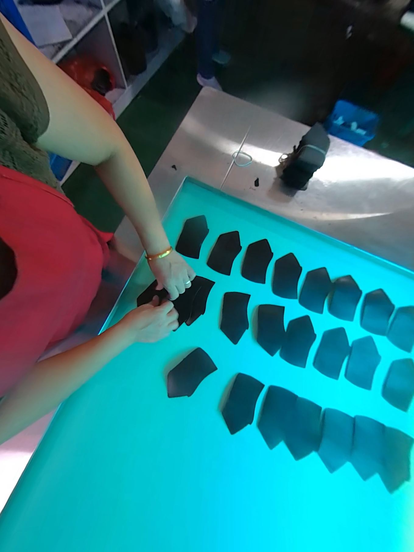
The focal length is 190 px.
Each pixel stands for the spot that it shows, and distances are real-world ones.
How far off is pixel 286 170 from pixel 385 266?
0.393 meters

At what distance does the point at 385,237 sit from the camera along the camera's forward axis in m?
0.535

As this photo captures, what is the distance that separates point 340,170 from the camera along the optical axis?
1698 millimetres

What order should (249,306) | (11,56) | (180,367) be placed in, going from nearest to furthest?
(11,56)
(180,367)
(249,306)

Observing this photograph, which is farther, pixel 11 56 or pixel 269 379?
pixel 269 379

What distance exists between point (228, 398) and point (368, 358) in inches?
15.60

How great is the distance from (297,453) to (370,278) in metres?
0.491

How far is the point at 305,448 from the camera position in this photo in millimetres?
433

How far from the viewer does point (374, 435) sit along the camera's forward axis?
498 mm

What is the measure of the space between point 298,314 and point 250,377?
0.211 m

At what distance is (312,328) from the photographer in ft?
1.622

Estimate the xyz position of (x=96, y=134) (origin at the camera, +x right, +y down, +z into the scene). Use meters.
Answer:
(-0.163, -0.208, 0.275)

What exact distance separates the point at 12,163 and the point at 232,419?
564 mm

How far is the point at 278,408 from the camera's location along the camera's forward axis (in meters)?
0.455

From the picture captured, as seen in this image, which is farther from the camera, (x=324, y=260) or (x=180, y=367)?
(x=324, y=260)

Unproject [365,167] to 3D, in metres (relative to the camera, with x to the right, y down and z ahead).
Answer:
(1.359, -0.933, 1.607)

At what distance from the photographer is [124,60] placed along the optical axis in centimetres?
140.2

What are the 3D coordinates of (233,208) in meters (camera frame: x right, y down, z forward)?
(0.078, -0.202, 0.557)

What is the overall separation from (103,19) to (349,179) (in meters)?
2.160

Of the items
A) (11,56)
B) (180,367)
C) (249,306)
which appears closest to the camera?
(11,56)

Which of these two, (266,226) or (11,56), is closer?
(11,56)

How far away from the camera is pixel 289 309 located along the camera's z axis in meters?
0.510

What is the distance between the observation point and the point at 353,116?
119.8 cm
